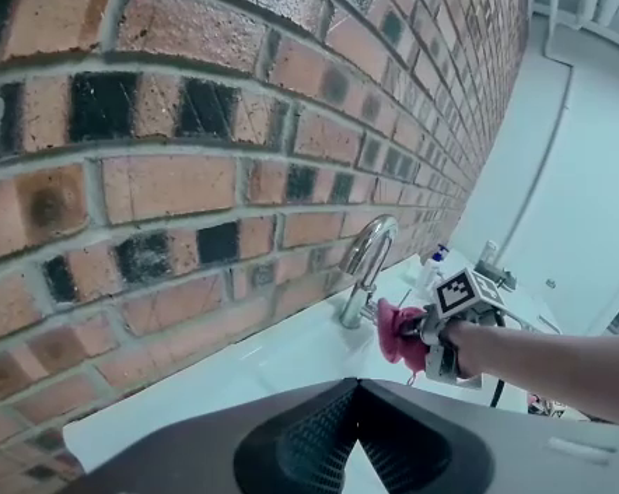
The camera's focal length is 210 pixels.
Check whether the surface at x=406, y=343 lies at a greater depth than the surface at x=395, y=151. Reply YES or NO. Answer: NO
Checking: how far is the surface at x=530, y=288 from my camera right now in millimetres? Answer: 960 mm
What is the distance between the surface at x=234, y=356 and the surface at x=395, y=151, measured point to point in millimetres? Answer: 429 mm
Check: the surface at x=370, y=213 nearer than 200 mm to camera? Reply YES or NO. Answer: NO
